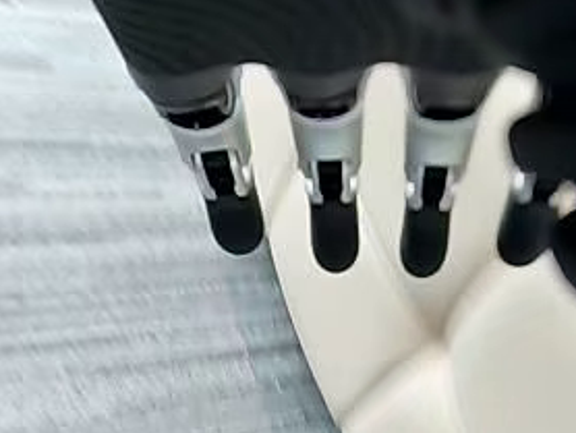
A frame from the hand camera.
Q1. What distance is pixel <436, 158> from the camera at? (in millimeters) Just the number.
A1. 154

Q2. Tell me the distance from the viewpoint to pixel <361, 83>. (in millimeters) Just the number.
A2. 144

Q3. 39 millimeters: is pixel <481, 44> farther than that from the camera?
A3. yes

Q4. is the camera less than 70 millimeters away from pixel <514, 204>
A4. no

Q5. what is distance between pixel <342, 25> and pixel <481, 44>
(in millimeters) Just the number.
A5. 19

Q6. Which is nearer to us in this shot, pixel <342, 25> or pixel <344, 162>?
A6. pixel <342, 25>

